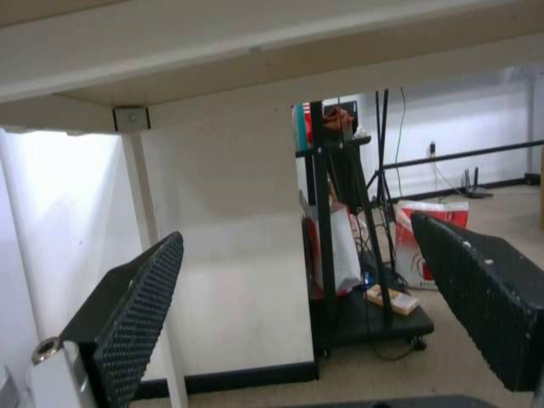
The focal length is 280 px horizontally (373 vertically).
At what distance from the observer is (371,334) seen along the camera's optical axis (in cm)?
97.6

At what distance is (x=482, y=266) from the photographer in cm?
8.1

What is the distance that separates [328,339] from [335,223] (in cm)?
33.3

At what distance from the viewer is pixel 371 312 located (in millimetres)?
1075

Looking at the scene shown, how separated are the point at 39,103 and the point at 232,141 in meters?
0.469

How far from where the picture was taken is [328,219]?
99.2cm

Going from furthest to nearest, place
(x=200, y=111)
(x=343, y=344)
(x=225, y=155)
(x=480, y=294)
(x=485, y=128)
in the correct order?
(x=485, y=128) > (x=343, y=344) > (x=225, y=155) > (x=200, y=111) > (x=480, y=294)

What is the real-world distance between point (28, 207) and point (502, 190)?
11.978 ft

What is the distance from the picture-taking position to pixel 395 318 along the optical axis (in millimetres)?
1024

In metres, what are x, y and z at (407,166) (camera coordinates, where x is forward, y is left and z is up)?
(2.769, -1.346, 0.326)

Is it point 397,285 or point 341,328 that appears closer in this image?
point 341,328

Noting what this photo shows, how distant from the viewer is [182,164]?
854mm

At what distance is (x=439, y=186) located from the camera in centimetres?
293.2

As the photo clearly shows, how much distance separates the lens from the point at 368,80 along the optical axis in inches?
26.94

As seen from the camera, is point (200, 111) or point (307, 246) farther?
point (307, 246)

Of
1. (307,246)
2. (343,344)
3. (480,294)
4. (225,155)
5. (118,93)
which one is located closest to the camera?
(480,294)

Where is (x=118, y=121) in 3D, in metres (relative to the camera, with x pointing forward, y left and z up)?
(0.674, 0.383, 0.164)

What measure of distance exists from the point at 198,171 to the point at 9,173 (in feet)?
2.017

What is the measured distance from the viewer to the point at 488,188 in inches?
113.98

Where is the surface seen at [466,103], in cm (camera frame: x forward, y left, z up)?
(283.8, -200.6, 83.4)

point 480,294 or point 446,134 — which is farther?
point 446,134

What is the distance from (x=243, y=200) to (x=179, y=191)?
202mm

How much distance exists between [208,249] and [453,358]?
0.868 m
